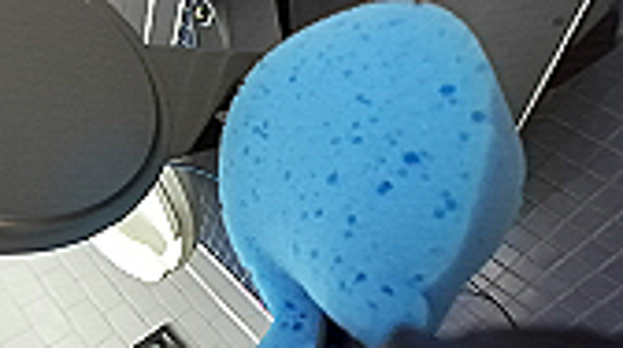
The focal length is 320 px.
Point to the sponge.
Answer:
(372, 175)

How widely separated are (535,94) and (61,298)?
56.66 inches

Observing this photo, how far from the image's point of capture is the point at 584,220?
1.995 feet

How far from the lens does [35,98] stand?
0.437 ft

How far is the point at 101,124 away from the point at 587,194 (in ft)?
2.516

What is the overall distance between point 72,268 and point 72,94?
1.350 meters

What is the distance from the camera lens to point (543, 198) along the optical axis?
63.5 cm

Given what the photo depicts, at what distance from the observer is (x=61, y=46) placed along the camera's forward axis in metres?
0.141

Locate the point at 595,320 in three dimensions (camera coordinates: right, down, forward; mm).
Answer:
(584, 287, 640)

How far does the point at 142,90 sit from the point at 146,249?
2.492 feet

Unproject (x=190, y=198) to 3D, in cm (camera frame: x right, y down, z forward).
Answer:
(-24.5, 4.6, 71.0)

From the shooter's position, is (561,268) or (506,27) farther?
(561,268)

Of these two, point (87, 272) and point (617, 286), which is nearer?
point (617, 286)

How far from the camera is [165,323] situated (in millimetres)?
1130

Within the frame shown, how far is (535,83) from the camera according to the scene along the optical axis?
1.233 ft

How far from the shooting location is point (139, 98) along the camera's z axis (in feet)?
0.539

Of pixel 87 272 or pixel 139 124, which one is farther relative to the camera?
pixel 87 272

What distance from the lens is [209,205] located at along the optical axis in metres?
1.181
